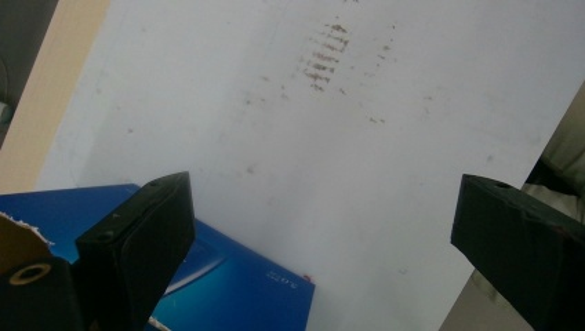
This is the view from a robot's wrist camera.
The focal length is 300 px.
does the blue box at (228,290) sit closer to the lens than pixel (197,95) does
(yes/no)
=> yes
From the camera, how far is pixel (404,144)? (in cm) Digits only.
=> 30.7
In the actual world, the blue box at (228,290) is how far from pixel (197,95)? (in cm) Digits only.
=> 21.1
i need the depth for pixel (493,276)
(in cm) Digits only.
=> 7.9
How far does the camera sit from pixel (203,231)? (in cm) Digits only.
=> 32.1
